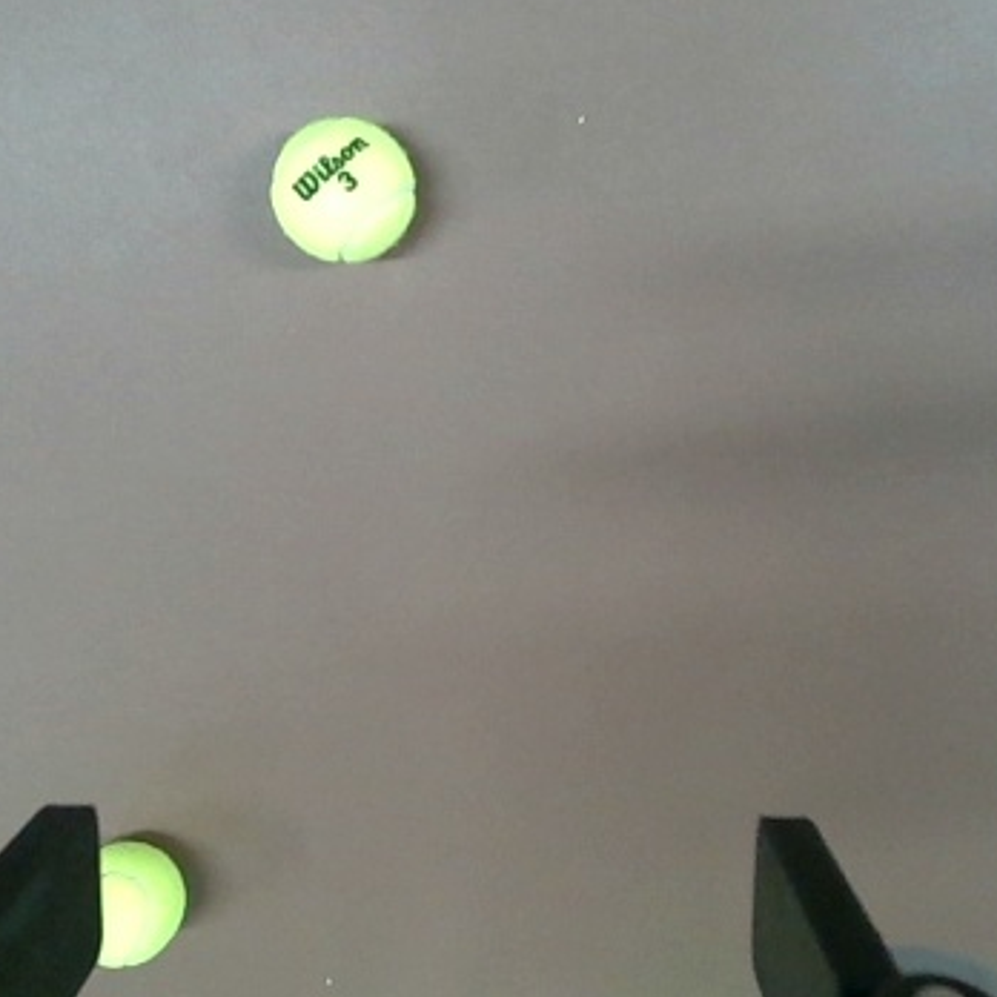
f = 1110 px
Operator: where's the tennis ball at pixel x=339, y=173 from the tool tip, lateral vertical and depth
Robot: left 63 mm / up 162 mm / forward 359 mm
